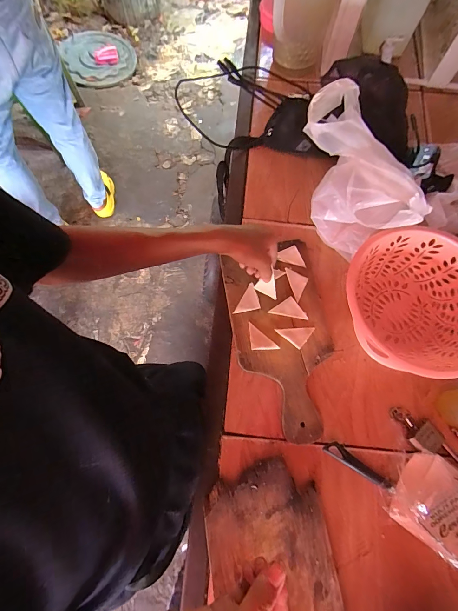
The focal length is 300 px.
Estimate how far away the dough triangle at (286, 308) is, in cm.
53.2
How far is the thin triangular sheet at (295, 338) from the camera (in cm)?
51.6
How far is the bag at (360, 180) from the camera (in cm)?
50.7
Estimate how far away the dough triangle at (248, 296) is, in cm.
53.0
